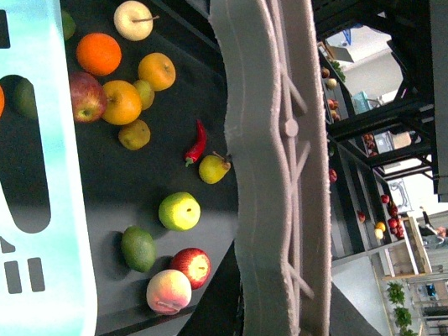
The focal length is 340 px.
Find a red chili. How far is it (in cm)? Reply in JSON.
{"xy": [193, 154], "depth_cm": 75.4}
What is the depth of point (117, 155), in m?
0.606
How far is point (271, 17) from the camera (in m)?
0.068
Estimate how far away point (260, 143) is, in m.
0.064
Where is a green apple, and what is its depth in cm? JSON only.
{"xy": [179, 211], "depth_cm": 61.8}
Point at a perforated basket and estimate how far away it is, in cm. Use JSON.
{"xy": [30, 297], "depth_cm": 22.9}
